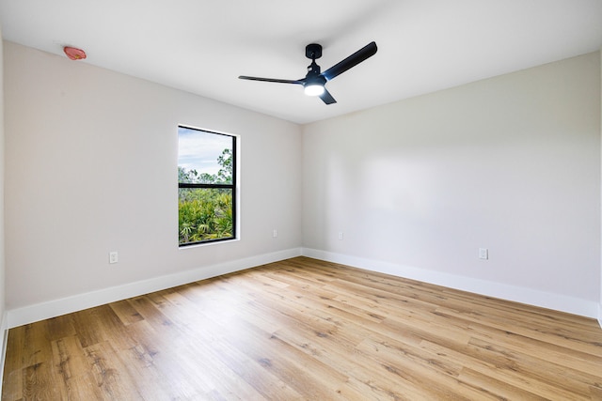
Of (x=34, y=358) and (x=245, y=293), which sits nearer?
(x=34, y=358)

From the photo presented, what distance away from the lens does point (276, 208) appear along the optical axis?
14.8ft

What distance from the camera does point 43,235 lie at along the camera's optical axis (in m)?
2.41

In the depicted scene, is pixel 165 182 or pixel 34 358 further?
pixel 165 182

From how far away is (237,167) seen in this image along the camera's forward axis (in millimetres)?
4012

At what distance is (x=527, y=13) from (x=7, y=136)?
4.14m

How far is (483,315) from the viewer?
8.29 ft

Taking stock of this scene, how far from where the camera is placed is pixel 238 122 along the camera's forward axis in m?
3.93

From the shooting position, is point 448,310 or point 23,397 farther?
point 448,310

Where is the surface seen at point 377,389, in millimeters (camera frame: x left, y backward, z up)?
(-447, -1570, -1102)

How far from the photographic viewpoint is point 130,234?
2.91 metres

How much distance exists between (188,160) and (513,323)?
387 centimetres

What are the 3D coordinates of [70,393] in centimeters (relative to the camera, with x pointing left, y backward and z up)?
(131, -153, -109)

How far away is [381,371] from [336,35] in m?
2.47

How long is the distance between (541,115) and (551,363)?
2.25 meters

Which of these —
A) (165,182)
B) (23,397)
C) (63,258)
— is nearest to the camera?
(23,397)

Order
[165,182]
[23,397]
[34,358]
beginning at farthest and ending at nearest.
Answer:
1. [165,182]
2. [34,358]
3. [23,397]

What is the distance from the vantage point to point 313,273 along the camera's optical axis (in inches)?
150

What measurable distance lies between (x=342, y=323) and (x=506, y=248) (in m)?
1.99

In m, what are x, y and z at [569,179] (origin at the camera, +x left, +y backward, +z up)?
(-2.55, -2.56, 0.20)

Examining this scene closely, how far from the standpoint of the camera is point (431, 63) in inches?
104

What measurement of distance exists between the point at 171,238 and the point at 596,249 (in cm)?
432

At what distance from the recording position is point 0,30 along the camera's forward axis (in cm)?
205
